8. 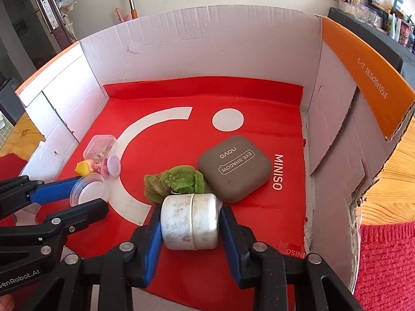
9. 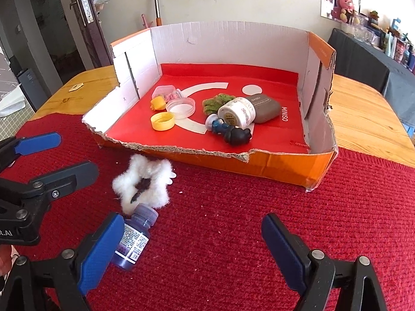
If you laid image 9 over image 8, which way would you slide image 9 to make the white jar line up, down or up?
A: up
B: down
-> B
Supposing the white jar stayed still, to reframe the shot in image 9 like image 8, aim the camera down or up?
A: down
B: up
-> B
